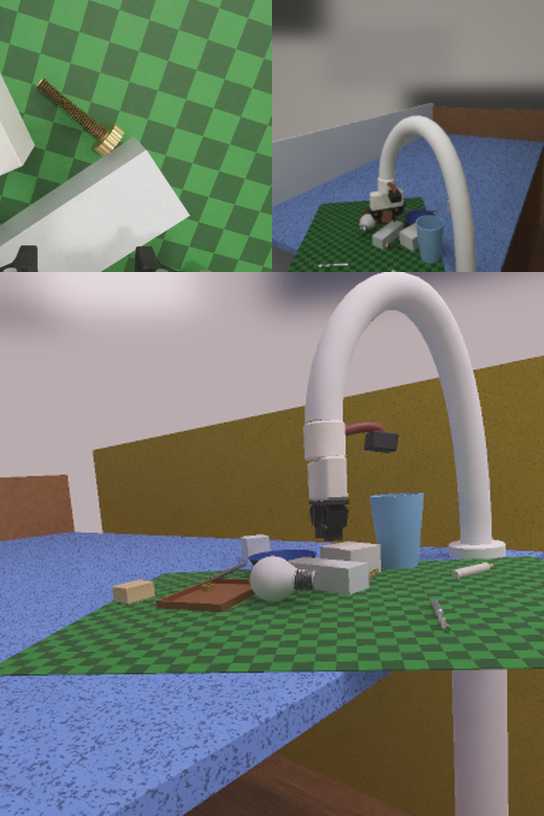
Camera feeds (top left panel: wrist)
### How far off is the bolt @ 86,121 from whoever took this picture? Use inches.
around 6.5 inches

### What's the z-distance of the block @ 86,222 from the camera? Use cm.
around 15.5 centimetres

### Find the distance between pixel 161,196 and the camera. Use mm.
around 159 millimetres

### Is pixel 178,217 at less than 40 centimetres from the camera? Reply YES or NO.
YES

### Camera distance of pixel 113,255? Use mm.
around 161 millimetres

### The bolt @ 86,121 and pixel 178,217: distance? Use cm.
around 7.0 centimetres

